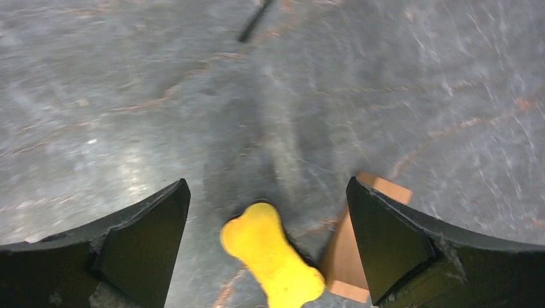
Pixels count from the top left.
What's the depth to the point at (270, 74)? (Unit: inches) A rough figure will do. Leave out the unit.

7

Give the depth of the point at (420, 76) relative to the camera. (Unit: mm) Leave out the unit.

186

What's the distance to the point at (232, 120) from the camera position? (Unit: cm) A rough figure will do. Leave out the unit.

17

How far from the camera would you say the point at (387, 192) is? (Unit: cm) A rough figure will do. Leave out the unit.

16

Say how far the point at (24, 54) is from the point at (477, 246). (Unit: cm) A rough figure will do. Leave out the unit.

23

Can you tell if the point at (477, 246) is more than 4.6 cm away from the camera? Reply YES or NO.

YES

